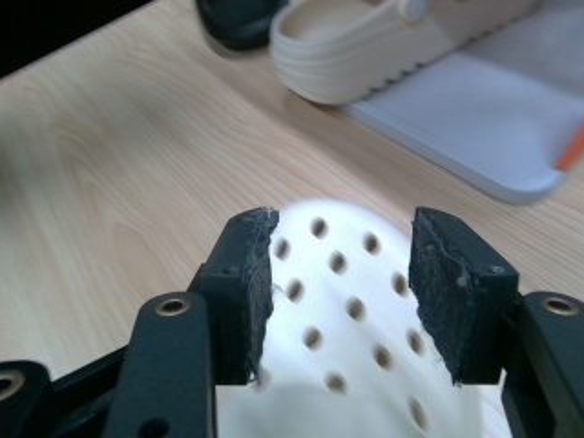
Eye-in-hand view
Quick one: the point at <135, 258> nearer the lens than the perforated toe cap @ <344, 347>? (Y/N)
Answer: N.
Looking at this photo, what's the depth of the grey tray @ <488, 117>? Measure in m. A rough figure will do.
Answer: 0.27 meters.
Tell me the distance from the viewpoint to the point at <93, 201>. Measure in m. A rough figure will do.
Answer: 0.32 meters.
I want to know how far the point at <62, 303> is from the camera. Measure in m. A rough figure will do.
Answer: 0.26 meters.
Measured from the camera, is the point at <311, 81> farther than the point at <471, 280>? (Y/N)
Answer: Y.
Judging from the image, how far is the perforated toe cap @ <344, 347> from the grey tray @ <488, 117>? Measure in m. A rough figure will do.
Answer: 0.21 meters.
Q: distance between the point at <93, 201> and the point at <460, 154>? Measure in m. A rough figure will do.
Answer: 0.27 meters.
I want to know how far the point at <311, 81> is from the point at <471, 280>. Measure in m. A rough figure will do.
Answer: 0.24 meters.
